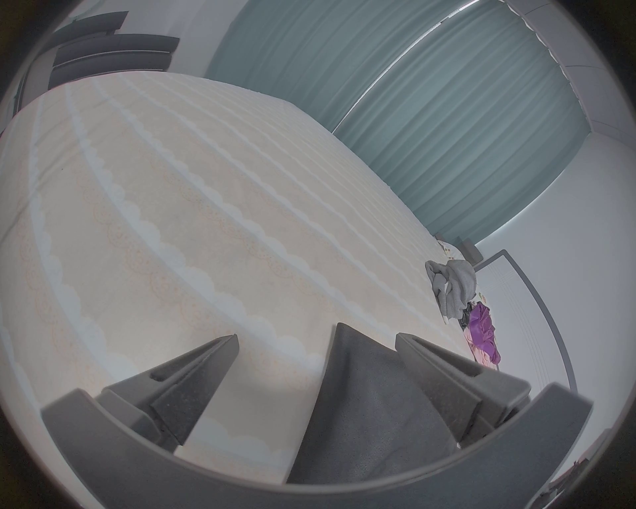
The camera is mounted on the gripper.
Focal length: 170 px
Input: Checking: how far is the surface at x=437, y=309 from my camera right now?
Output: 14.4 inches
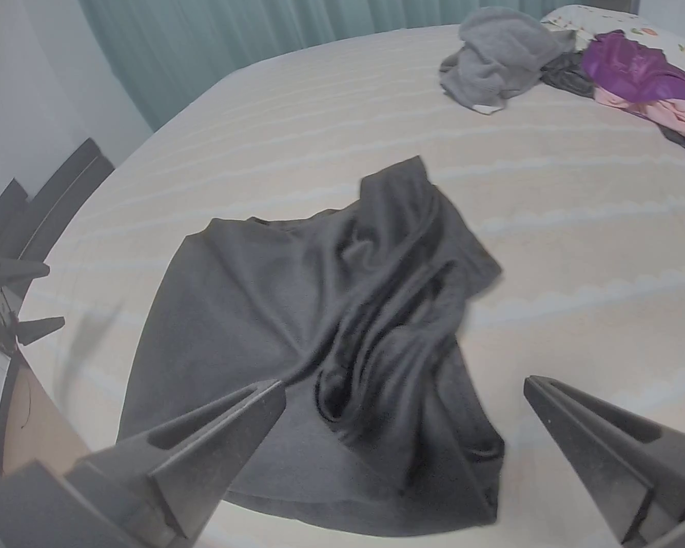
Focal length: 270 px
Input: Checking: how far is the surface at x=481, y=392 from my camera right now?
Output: 5.2 inches
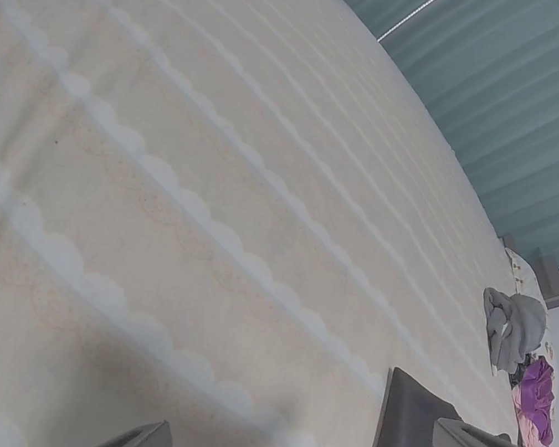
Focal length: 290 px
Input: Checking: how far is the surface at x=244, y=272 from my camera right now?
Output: 7.1 inches
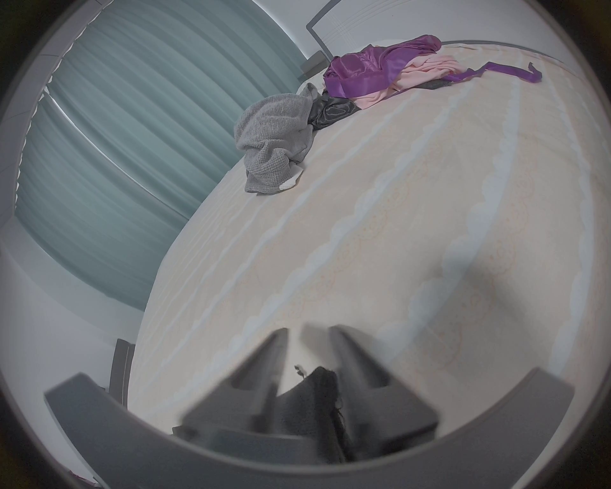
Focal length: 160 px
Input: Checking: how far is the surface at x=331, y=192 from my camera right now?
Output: 6.2 inches
